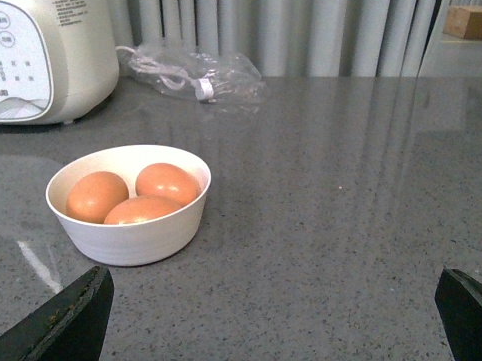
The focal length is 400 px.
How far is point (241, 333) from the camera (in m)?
0.231
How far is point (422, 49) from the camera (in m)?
0.721
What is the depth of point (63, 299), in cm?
8.3
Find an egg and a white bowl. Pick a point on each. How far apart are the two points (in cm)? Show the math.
Egg: pixel (96, 194), depth: about 28.6 cm
White bowl: pixel (136, 244), depth: about 25.6 cm
Difference across the image: about 4.8 cm
Depth difference = 28.6 - 25.6 = 3.0 cm
Straight-line distance = sqrt(difference across the image^2 + depth difference^2) = sqrt(4.8^2 + 3.0^2) = 5.7 cm
